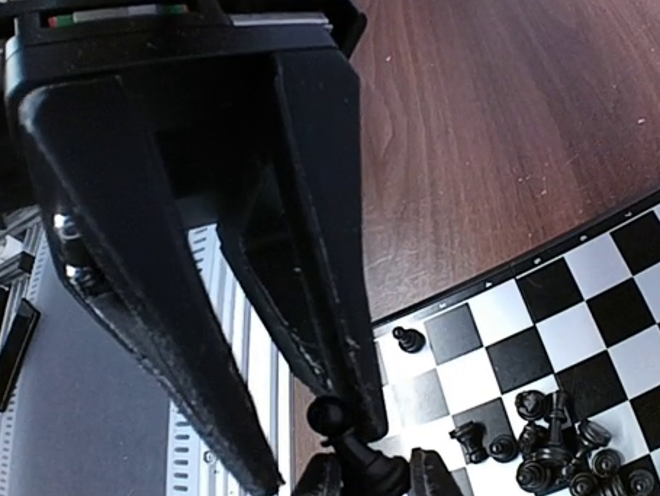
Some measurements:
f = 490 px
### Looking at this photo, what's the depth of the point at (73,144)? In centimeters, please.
About 7.2 centimetres

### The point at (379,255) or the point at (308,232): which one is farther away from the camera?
The point at (379,255)

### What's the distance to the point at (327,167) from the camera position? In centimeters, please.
About 9.5 centimetres

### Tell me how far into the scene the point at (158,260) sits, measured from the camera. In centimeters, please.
About 7.7 centimetres

